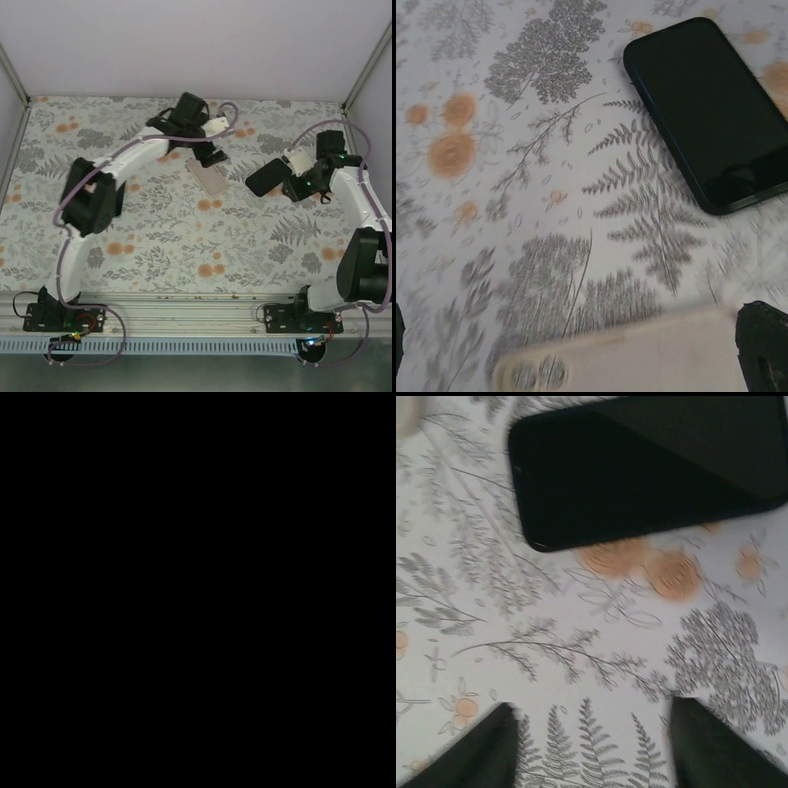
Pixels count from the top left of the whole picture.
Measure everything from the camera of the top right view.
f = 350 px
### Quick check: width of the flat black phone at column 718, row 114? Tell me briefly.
Around 7.8 cm, I'd say.

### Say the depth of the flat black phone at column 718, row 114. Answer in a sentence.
The flat black phone at column 718, row 114 sits about 24.2 cm away.

